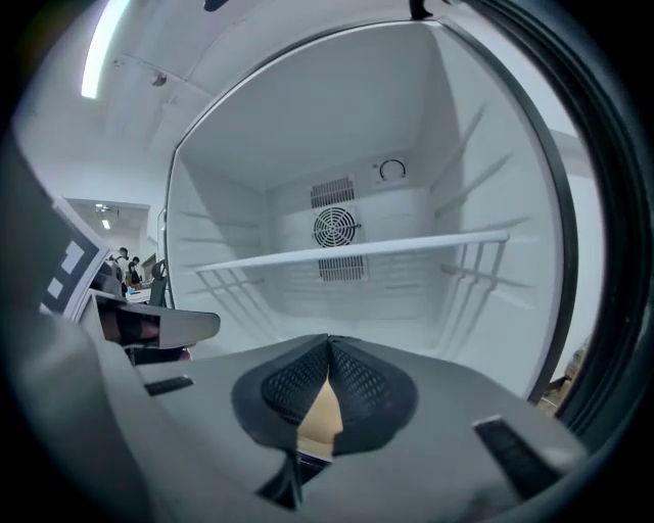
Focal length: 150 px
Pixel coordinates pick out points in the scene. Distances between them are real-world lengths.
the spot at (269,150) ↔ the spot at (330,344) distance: 28.3 centimetres
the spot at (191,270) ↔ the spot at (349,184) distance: 30.6 centimetres
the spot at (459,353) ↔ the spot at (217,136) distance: 43.3 centimetres
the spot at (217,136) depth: 15.6 centimetres
